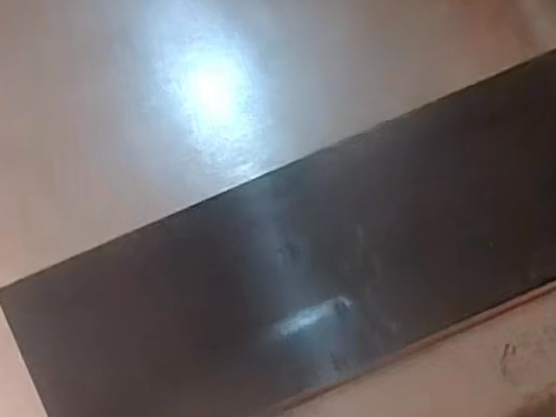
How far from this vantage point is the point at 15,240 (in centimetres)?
53.0

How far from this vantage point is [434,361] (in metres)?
0.529

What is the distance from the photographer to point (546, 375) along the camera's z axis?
54.5 centimetres

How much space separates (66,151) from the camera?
550 millimetres

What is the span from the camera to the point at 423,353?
0.529 meters

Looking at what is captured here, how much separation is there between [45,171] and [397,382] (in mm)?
323

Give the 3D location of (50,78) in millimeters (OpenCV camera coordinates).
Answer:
(-182, -100, 561)

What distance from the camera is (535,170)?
2.140 ft

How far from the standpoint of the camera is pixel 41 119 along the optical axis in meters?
0.556

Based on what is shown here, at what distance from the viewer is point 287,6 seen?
0.596 m

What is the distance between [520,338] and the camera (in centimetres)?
54.3

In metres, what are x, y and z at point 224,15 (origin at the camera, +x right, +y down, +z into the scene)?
(-0.045, -0.151, 0.588)

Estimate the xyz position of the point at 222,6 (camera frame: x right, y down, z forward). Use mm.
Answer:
(-47, -158, 589)
